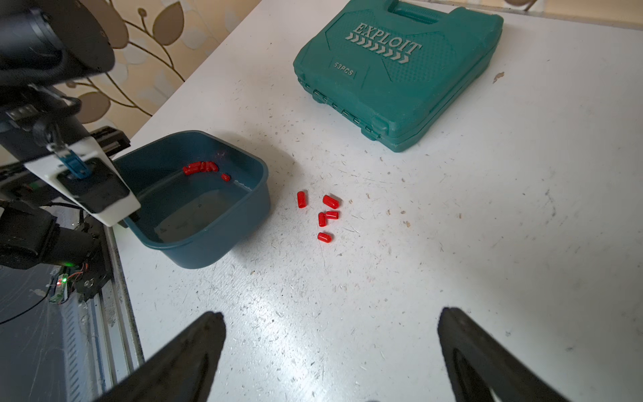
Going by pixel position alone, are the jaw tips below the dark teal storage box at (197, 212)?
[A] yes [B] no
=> A
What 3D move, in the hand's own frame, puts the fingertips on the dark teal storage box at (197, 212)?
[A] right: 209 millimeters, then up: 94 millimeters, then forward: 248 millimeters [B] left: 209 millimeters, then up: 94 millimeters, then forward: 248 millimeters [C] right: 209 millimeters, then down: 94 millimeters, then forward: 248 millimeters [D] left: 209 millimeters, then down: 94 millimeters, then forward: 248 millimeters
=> D
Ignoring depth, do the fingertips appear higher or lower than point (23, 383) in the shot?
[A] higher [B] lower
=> A
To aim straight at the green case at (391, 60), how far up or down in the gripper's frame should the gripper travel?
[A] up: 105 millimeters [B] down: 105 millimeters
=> A
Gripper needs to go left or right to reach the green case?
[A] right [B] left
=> A
